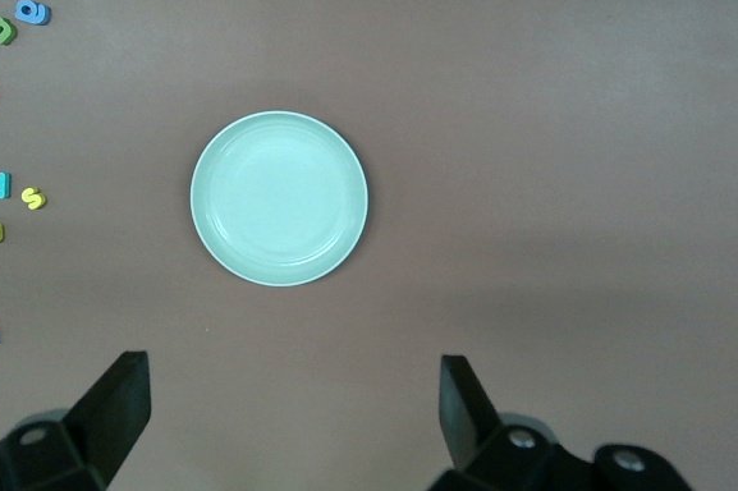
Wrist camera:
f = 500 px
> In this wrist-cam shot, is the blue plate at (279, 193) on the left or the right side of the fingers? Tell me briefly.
To reach the blue plate at (279, 193), the hand has to go left.
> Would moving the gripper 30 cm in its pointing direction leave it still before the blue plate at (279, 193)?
Yep.
